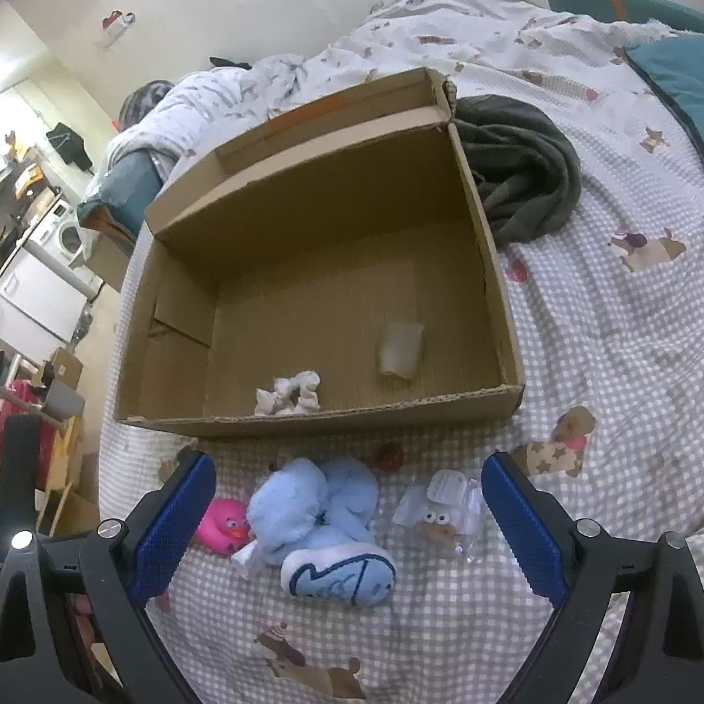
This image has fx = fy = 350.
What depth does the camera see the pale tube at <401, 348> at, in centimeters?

About 24.5 cm from the camera.

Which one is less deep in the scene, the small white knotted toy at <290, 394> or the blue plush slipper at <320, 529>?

Closer: the blue plush slipper

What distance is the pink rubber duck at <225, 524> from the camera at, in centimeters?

The pink rubber duck at <225, 524> sits about 20.8 cm away.

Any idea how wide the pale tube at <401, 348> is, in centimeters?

Around 3.1 cm, I'd say.

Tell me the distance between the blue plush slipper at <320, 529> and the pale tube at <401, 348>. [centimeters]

Just about 13.3 cm.

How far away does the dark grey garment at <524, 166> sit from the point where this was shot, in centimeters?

24.5 cm from the camera.

